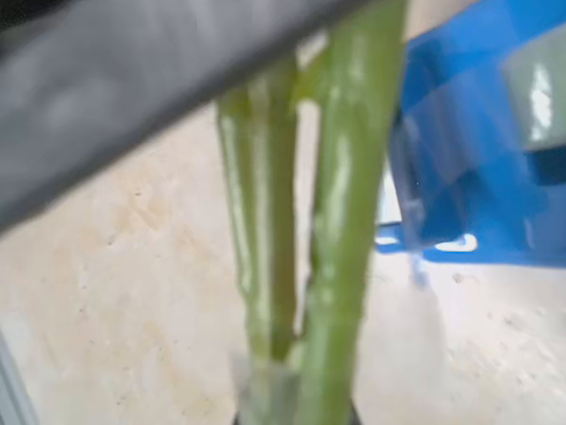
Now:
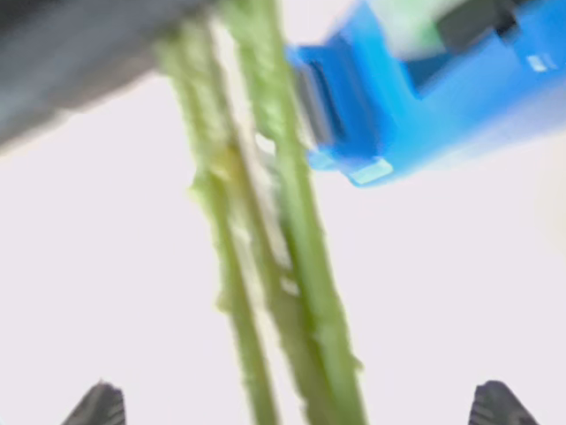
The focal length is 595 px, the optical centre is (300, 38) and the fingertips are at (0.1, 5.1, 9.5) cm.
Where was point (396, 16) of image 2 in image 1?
[525, 96]
